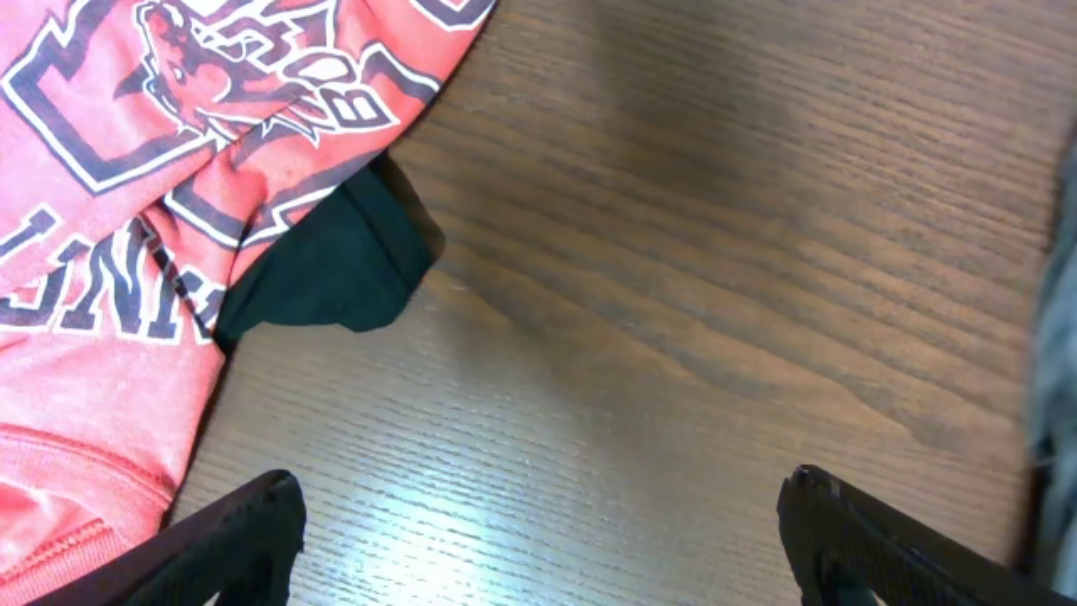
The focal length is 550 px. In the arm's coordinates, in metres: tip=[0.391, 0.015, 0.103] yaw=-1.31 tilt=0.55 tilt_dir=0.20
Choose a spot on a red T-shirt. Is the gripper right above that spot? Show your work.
Red T-shirt: pixel (196, 110)
Going straight down, the gripper lands at: (527, 421)
Offset right in the picture ≈ -0.116 m
Offset up in the picture ≈ 0.108 m
Picture right, in the arm's axes = (cos(yaw), sin(yaw)) = (cos(-1.31), sin(-1.31)) = (0.258, -0.966)
Picture up, in the arm's axes = (-sin(yaw), cos(yaw)) = (0.966, 0.258)
Move = offset right * picture right + offset up * picture up = -0.116 * (0.258, -0.966) + 0.108 * (0.966, 0.258) = (0.074, 0.140) m
New position = tip + move = (0.391, 0.015) + (0.074, 0.140) = (0.465, 0.155) m
Length of the move = sqrt(0.074^2 + 0.140^2) = 0.158 m
Lined up (within 0.02 m)? 0.158 >= 0.02, so no
